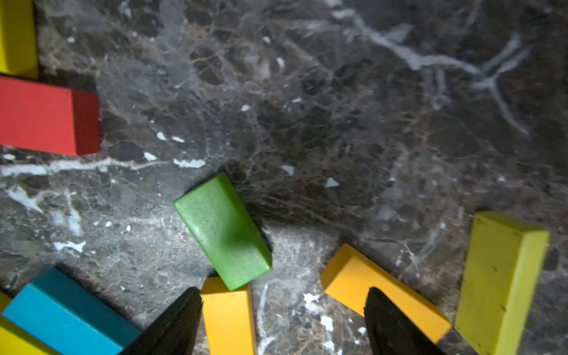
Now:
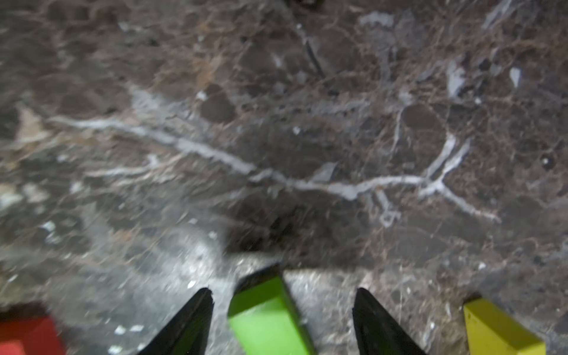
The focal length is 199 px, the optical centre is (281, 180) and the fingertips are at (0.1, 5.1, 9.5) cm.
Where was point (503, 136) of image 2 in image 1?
[558, 54]
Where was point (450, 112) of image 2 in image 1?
[523, 11]
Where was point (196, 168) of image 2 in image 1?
out of view
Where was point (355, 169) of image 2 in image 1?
[426, 39]
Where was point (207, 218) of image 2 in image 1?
[281, 41]
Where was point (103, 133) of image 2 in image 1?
out of view
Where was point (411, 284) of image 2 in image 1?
[438, 177]
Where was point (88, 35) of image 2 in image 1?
out of view
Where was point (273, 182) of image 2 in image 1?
[352, 25]
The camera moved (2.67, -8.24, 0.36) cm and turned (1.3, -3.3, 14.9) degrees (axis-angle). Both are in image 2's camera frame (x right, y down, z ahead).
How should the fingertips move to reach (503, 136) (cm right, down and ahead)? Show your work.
In image 1: (558, 54)
Lens distortion: small
Corrected for the turn = (558, 54) rotated by (-1.3, 3.3, -14.9) degrees = (543, -22)
Shift in y = -22 - 136 = -158 px
Pixels from centre = -22 - 180 = -202 px
Depth = (focal length · move down - pixels from centre · move ahead) / shift = (199 · (-8.24) - (-202) · 0.36) / (-158) = (-1639.76 - (-72.72)) / (-158) = -1567.04 / (-158) = 9.9 cm
Right of the camera ≈ 11.1 cm
Down from the camera ≈ -2.0 cm
Offset = (right, down, depth) - fingertips = (11.1, -2.0, 9.9) - (0.1, 5.1, 9.5) = (11.0, -7.1, 0.4) cm
Between the fingers? no
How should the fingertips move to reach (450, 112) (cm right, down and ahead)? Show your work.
In image 1: (523, 11)
Lens distortion: small
Corrected for the turn = (523, 11) rotated by (-1.3, 3.3, -14.9) degrees = (492, -52)
Shift in y = -52 - 112 = -164 px
Pixels from centre = -52 - 180 = -232 px
Depth = (focal length · move down - pixels from centre · move ahead) / shift = (199 · (-8.24) - (-232) · 0.36) / (-164) = (-1639.76 - (-83.52)) / (-164) = -1556.24 / (-164) = 9.5 cm
Right of the camera ≈ 8.1 cm
Down from the camera ≈ -3.0 cm
Offset = (right, down, depth) - fingertips = (8.1, -3.0, 9.5) - (0.1, 5.1, 9.5) = (8.0, -8.1, 0.0) cm
Between the fingers? no
